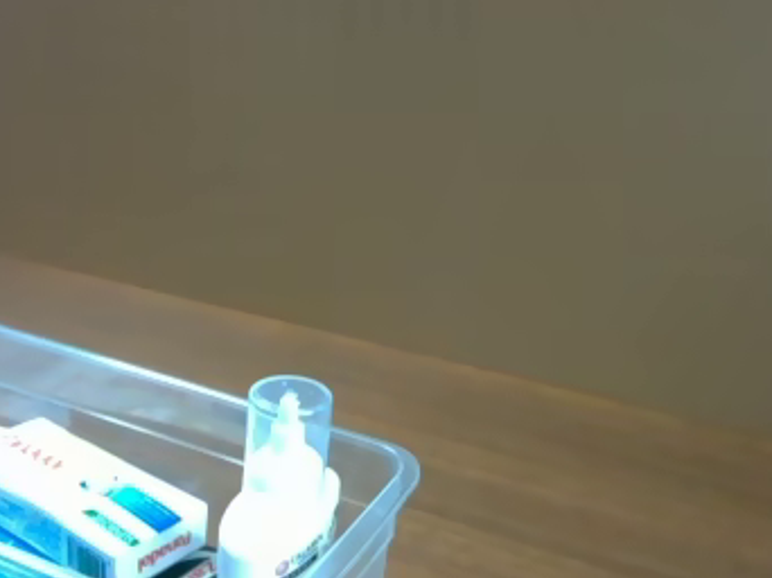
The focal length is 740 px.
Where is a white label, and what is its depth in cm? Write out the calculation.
Location: (281, 511)
Edge pixels: (241, 494), (335, 516)
Size in pixels = sqrt((335 - 241)^2 + (516 - 494)^2) = 97 px
Real size: about 3.7 cm
Depth = focal length * real size / size in pixels = 740 * 3.7 / 97 = 28.2 cm
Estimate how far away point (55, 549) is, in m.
0.313
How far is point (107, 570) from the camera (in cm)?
29.8
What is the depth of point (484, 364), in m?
0.657
